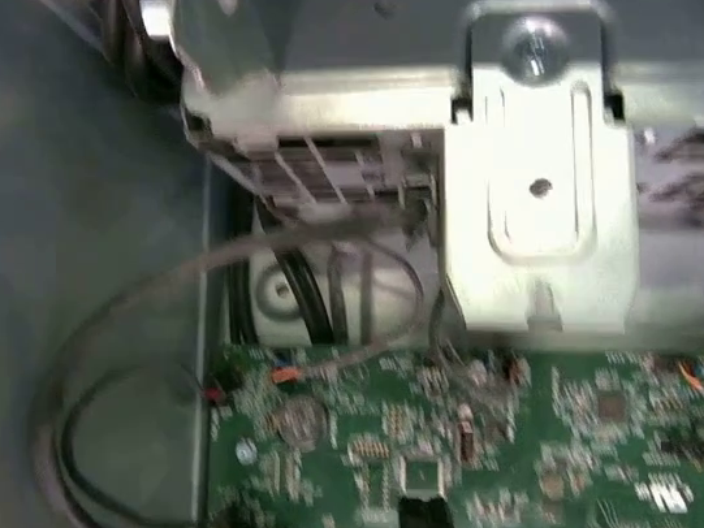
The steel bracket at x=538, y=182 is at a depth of 127 mm.
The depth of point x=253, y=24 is 124 mm.
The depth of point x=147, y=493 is 168 mm.
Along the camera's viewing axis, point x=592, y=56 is 128 mm out.
